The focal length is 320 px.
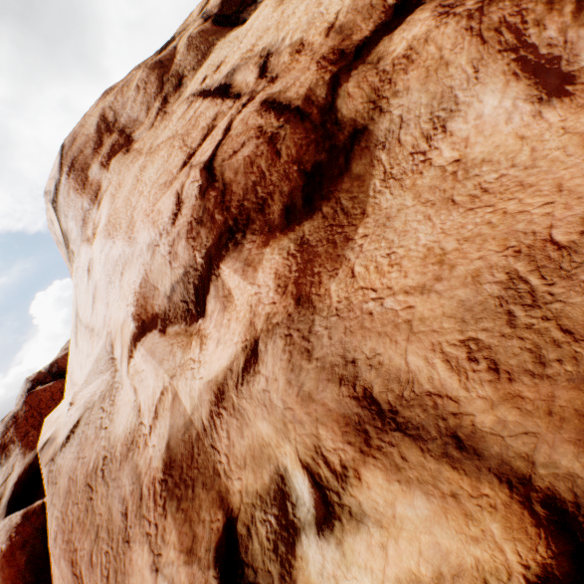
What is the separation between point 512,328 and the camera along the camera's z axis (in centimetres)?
157

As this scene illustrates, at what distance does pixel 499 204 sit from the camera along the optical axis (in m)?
2.12

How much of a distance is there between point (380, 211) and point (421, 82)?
4.03ft

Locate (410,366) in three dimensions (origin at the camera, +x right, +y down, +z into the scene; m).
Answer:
(0.64, 0.40, 1.75)

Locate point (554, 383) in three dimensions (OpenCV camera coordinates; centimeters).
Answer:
(109, 38, 137)

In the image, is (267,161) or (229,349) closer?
(229,349)

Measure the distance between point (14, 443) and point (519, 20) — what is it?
15.8 m

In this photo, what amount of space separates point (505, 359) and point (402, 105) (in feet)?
8.12

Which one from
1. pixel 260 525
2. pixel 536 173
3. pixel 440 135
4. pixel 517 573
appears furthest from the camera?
pixel 440 135

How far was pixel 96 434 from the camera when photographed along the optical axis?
12.7ft

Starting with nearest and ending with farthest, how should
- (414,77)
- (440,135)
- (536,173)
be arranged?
1. (536,173)
2. (440,135)
3. (414,77)

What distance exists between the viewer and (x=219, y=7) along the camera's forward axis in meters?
7.53

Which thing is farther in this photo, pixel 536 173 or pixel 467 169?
pixel 467 169

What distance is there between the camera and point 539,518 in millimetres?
1439

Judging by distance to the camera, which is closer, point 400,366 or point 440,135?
point 400,366

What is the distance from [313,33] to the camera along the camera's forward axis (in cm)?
400

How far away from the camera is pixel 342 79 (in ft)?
10.8

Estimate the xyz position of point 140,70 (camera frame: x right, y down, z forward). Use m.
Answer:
(-4.07, -5.96, 8.38)

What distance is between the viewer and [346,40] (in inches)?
141

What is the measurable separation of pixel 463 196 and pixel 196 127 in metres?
4.15

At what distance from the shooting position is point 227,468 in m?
2.66

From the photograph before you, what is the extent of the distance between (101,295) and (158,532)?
3.85 metres

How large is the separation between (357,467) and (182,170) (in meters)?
4.13
